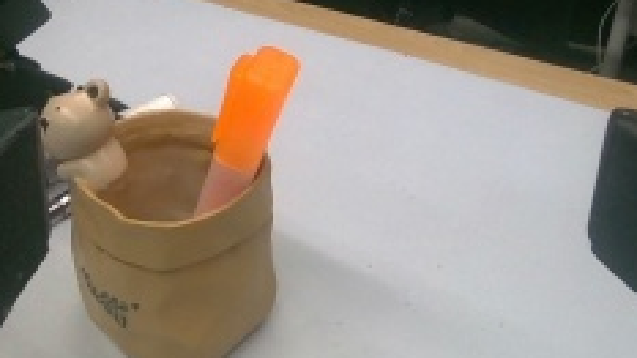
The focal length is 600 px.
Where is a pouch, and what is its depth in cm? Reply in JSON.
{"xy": [170, 274], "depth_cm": 19.5}
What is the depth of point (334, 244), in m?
0.29
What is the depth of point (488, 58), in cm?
50.1
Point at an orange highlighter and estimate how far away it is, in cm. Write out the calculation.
Position in the image: (247, 110)
Edges: (218, 123), (268, 144)
Span in pixels = √((268 − 218)² + (144 − 123)²) = 54 px
Real span ≈ 1.8 cm
Depth = focal length × real span / span in pixels = 600 × 1.8 / 54 = 20.0 cm
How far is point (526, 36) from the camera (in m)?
1.84
